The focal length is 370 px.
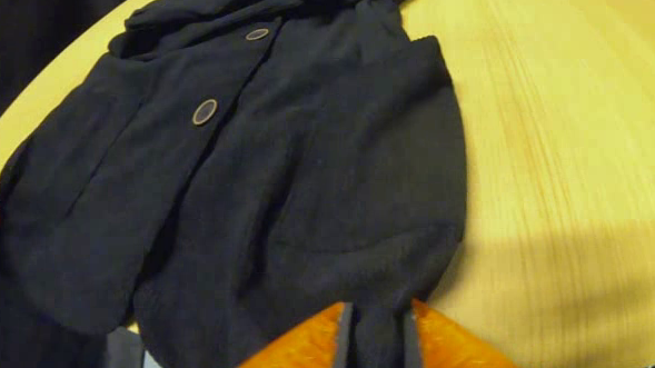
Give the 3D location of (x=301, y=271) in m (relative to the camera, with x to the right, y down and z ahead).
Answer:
(-0.011, 0.043, 0.154)

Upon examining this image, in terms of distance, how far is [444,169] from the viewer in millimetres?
170

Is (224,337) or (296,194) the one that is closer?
(224,337)

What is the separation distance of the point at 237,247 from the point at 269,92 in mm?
122

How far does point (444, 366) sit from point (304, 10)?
32.3 centimetres

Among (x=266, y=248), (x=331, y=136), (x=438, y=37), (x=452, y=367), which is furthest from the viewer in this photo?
(x=438, y=37)

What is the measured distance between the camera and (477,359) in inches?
3.56

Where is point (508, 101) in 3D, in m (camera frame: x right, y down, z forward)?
(0.110, -0.059, 0.201)

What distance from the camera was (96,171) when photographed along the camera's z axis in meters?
0.23

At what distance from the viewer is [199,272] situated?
0.16 metres

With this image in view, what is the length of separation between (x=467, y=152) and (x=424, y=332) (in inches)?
4.46

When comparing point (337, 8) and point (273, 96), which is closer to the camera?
point (273, 96)

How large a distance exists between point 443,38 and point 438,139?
133 millimetres

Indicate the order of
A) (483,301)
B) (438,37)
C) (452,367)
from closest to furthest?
(452,367), (483,301), (438,37)

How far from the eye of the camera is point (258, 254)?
0.16 meters

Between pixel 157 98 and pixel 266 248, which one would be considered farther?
pixel 157 98

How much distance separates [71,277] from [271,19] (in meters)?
0.29

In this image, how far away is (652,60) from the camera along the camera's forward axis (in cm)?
20.6

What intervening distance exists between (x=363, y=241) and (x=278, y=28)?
23.8 centimetres

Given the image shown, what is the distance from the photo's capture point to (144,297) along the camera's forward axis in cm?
15.8

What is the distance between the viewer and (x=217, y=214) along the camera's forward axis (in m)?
0.18

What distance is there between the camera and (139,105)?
0.26 m

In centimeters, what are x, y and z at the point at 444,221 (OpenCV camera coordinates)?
(5.1, 1.9, 15.4)
